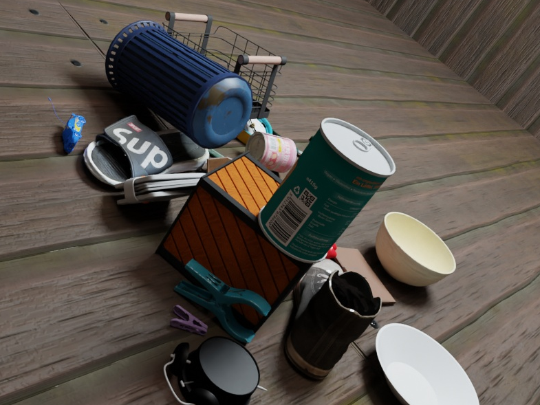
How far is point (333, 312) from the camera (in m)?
0.840
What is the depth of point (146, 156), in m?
0.968
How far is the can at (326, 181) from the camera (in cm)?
75.0
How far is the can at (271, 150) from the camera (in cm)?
118.4
